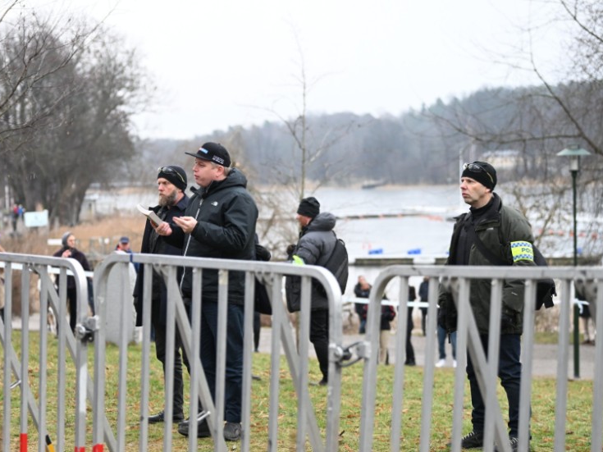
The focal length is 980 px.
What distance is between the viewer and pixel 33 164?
161 ft

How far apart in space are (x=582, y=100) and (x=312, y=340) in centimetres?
1004

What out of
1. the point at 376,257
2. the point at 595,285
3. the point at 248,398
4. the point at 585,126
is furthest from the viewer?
the point at 376,257

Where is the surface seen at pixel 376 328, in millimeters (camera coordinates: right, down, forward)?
(303, 412, 3947)

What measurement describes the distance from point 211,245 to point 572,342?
15825mm

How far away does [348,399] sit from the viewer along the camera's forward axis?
8.91m

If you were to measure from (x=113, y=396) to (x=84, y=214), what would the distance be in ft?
199

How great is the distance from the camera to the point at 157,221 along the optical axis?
6186mm

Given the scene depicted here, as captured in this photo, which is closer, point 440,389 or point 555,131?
point 440,389

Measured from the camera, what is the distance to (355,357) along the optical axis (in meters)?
3.91

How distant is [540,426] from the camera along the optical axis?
25.3 feet

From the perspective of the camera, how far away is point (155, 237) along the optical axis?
7.16 metres

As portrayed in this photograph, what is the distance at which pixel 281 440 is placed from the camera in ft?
22.3

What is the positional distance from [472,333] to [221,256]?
266 centimetres

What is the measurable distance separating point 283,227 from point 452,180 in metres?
8.28

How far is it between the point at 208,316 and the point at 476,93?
1514 cm

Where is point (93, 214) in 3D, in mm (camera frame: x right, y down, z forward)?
(-14163, -784, 66410)

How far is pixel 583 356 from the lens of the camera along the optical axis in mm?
20754

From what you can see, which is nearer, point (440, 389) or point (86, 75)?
point (440, 389)

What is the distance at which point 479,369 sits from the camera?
396 centimetres

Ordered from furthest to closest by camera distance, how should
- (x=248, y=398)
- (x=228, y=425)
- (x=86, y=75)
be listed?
1. (x=86, y=75)
2. (x=228, y=425)
3. (x=248, y=398)

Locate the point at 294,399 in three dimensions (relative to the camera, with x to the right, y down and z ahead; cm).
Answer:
(-6, 149, 842)
